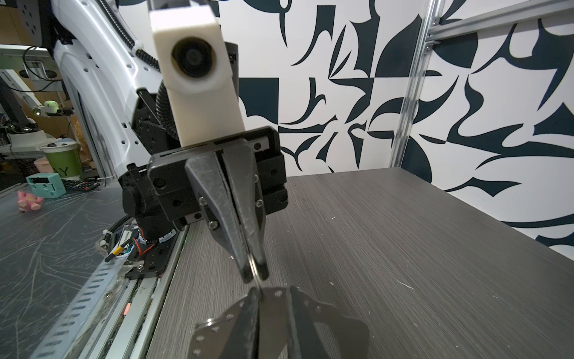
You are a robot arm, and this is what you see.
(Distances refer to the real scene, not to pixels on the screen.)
point column 106, row 268 to point column 197, row 129 dist: 37.0 cm
point column 351, row 191 camera depth: 60.1 cm
point column 197, row 129 z distance from camera: 14.2 cm
point column 106, row 268 z-depth: 35.4 cm
point column 222, row 160 distance from point column 148, row 334: 27.1 cm
point column 89, row 215 camera range: 49.4 cm
point column 222, row 160 z-depth: 13.7 cm
greater camera distance (point column 355, row 286, point column 148, row 334): point column 355, row 286
